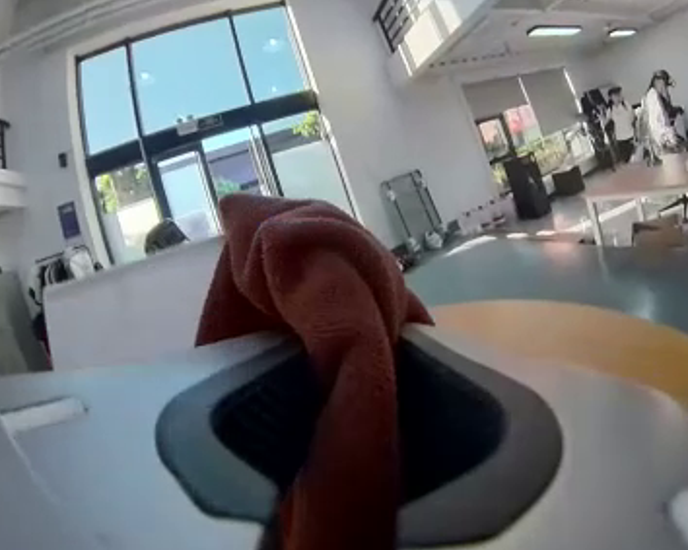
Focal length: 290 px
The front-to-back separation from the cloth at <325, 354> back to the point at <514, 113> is 3.62 meters.
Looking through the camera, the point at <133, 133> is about 3.17 meters away.
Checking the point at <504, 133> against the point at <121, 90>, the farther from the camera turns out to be the point at <504, 133>.
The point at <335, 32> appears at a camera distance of 3.07 meters.
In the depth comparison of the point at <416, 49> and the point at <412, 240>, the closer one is the point at <416, 49>.
